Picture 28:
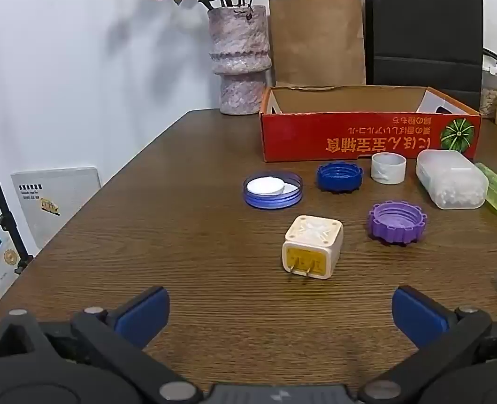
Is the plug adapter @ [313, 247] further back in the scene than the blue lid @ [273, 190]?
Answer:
no
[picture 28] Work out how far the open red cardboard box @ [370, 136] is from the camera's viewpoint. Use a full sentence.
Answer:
The camera is separated from the open red cardboard box @ [370, 136] by 46.8 centimetres.
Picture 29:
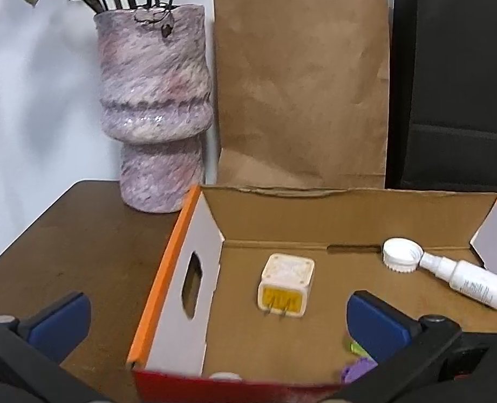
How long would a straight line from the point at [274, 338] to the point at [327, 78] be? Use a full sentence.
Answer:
The point at [274, 338] and the point at [327, 78] are 29.3 centimetres apart.
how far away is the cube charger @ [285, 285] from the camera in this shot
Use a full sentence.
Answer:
The distance from the camera to the cube charger @ [285, 285] is 32.0 centimetres.
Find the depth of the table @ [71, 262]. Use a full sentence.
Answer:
From the viewpoint of this photo, the table @ [71, 262] is 39.4 centimetres away.
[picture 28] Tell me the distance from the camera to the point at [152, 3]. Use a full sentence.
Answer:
The range from the camera to the point at [152, 3] is 78.7 centimetres.
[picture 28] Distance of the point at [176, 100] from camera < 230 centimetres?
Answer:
yes
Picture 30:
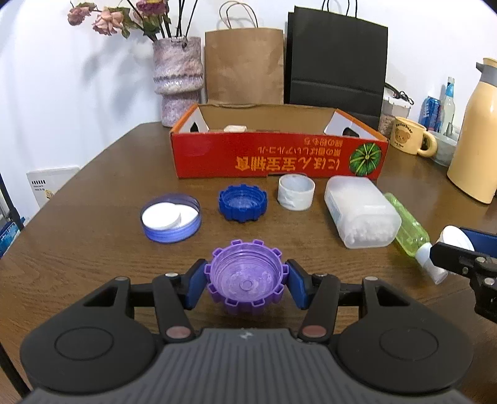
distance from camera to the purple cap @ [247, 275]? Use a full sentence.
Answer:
In camera coordinates, the purple cap @ [247, 275] has a depth of 14.6 centimetres.
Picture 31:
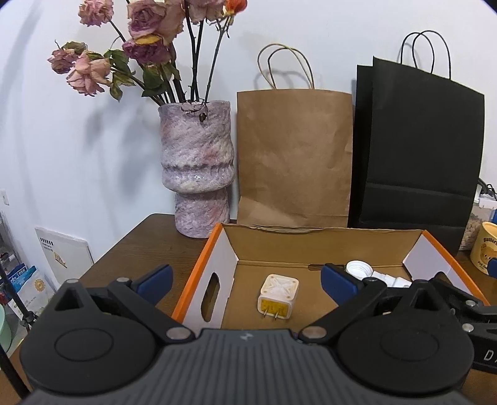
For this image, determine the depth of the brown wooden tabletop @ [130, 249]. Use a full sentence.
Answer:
The z-distance from the camera to the brown wooden tabletop @ [130, 249] is 39.0 centimetres.
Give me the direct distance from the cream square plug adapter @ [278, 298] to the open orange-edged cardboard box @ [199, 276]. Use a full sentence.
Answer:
The open orange-edged cardboard box @ [199, 276] lies at a distance from the cream square plug adapter @ [278, 298] of about 9.2 centimetres.
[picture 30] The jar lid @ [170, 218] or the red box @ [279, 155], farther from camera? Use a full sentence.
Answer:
Comparing how far the jar lid @ [170, 218] and the red box @ [279, 155] are from the camera, the farther is the red box.
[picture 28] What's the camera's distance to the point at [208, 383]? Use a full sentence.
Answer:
The point at [208, 383] sits 19.8 centimetres from the camera.
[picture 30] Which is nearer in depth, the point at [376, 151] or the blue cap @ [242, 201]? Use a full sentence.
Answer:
Looking at the point at [376, 151] and the blue cap @ [242, 201], the camera sits closer to the blue cap @ [242, 201].
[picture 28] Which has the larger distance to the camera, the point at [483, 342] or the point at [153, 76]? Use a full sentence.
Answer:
Between the point at [483, 342] and the point at [153, 76], the more distant from the lens is the point at [153, 76].
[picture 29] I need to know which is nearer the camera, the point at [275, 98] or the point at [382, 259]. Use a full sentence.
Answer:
Looking at the point at [275, 98] and the point at [382, 259], the camera sits closer to the point at [382, 259].
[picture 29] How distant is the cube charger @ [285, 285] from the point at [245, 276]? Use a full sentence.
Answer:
The real-world distance between the point at [245, 276] and the cube charger @ [285, 285] is approximately 7.0 centimetres.
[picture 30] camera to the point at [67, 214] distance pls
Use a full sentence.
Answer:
Along the camera's viewing axis, the point at [67, 214] is 26.3 centimetres out.
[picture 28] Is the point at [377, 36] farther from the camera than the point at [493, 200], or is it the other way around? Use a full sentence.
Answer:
Of the pair the point at [377, 36] and the point at [493, 200], the one farther out is the point at [377, 36].
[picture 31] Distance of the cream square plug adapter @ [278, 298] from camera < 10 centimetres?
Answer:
no
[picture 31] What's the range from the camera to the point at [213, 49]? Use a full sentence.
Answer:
The point at [213, 49] sits 40.3 centimetres from the camera.
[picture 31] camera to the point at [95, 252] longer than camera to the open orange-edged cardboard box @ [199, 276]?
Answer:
yes
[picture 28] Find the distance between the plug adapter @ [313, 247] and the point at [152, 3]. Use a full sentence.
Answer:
The distance from the plug adapter @ [313, 247] to the point at [152, 3] is 82.1 centimetres.
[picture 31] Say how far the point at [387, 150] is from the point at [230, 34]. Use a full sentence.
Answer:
The distance from the point at [387, 150] to the point at [230, 34] is 37.3 centimetres.
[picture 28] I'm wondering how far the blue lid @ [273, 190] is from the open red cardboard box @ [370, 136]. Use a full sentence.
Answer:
The straight-line distance between the open red cardboard box @ [370, 136] and the blue lid @ [273, 190] is 18.7 centimetres.
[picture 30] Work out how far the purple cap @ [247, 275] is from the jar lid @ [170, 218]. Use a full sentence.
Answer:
From the purple cap @ [247, 275] to the jar lid @ [170, 218] it is 12.1 centimetres.
